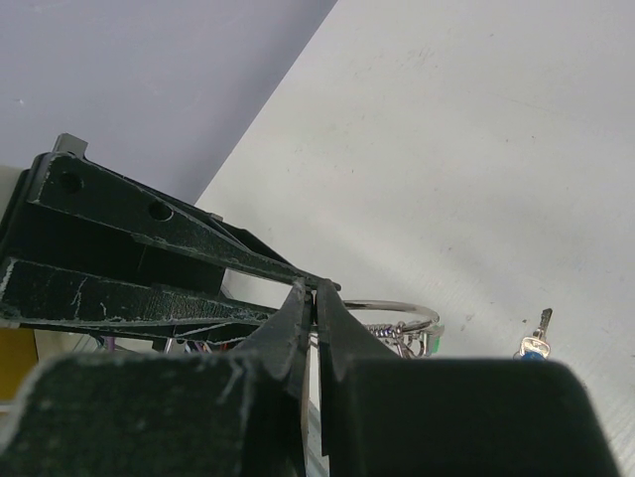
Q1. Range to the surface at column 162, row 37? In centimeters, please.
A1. About 64.6 centimeters

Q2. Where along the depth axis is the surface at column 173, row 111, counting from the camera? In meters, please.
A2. About 0.717 meters

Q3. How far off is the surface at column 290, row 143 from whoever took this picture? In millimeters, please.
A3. About 672 millimeters

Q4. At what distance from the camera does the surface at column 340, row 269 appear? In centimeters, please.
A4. About 52.6 centimeters

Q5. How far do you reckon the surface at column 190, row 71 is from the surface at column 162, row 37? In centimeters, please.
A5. About 7.0 centimeters

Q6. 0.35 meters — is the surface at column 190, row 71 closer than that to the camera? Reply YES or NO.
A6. NO

